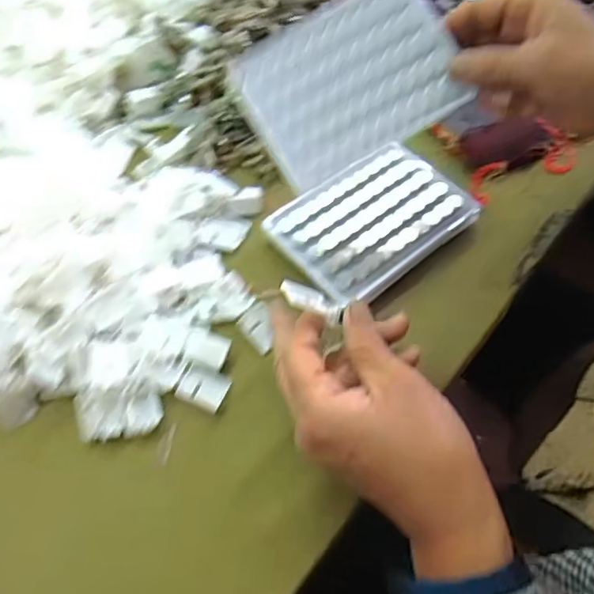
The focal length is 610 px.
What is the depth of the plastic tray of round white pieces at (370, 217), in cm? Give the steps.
Opposite edges: (300, 274), (438, 169)
Actual size ≈ 12.5 cm
Size in pixels = √((438 - 300)² + (274 - 169)²) = 173 px
Depth = focal length × actual size / size in pixels = 610 × 12.5 / 173 = 44.1 cm
